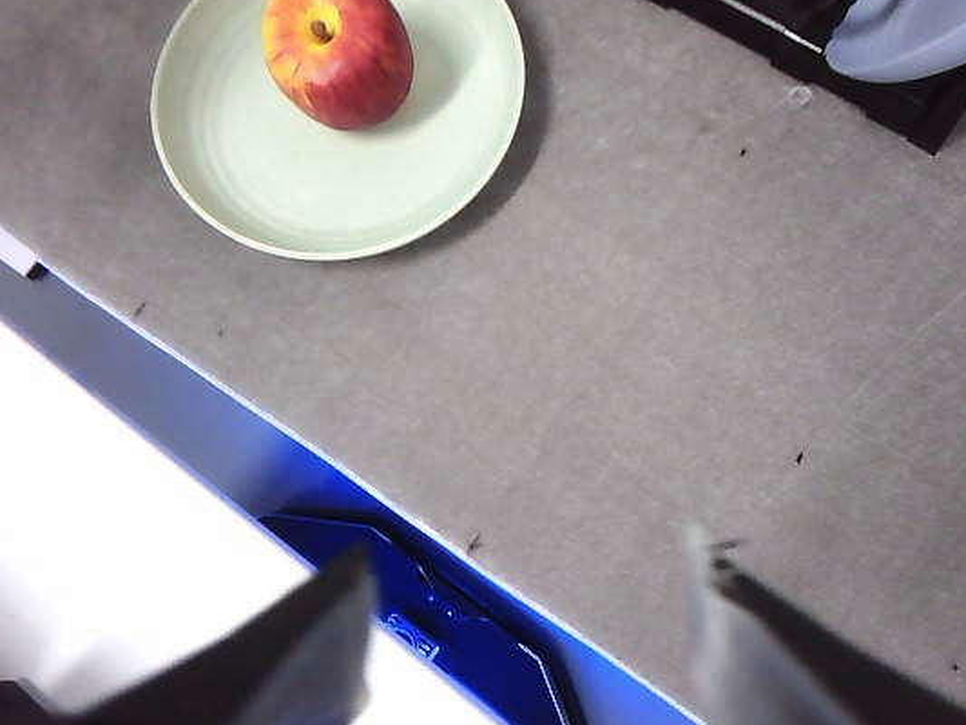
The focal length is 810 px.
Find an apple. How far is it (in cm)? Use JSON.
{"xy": [338, 53], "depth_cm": 38.7}
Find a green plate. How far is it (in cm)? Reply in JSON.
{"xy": [301, 189], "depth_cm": 44.0}
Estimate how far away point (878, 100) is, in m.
0.424
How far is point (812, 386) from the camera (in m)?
0.403
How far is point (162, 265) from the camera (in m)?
0.439
